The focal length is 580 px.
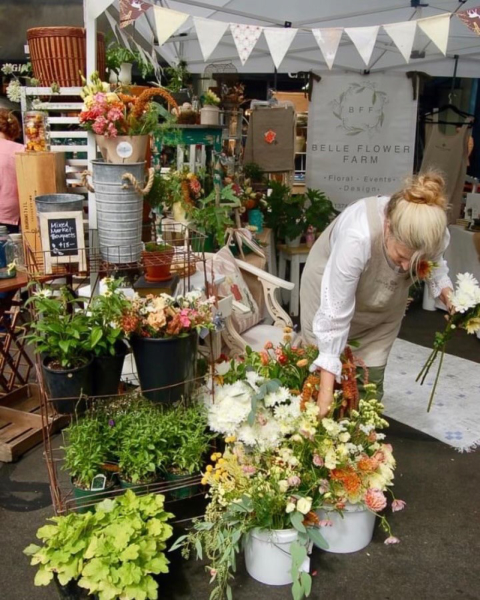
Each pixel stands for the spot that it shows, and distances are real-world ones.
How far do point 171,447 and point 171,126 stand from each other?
1442 mm

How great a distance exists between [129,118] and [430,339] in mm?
3090

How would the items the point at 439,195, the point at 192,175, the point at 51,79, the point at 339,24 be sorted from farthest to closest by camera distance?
the point at 339,24
the point at 192,175
the point at 51,79
the point at 439,195

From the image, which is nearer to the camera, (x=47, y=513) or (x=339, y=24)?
(x=47, y=513)

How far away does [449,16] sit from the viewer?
10.0 ft

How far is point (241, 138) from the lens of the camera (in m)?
4.61

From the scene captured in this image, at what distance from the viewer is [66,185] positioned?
2.76 m

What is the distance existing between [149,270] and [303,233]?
101 inches

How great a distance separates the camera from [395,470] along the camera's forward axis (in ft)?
9.13

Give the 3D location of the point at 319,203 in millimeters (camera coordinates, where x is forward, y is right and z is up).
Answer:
(4754, 658, 801)

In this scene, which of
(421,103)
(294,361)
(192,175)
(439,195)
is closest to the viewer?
(439,195)

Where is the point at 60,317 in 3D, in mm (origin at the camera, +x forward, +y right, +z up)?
(2043, -638, -63)

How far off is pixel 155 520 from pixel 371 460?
2.55 ft

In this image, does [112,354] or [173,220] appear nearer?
[112,354]

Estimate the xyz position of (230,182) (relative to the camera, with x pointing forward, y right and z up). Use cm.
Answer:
(401, -7, 82)

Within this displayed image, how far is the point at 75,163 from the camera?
9.24 feet

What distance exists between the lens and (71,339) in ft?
6.37

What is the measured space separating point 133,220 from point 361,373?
117 cm

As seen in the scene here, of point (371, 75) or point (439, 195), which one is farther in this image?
point (371, 75)

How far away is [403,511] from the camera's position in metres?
2.46

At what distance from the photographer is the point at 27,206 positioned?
259cm

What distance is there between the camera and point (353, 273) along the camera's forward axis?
196 cm

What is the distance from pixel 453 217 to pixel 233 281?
312 centimetres
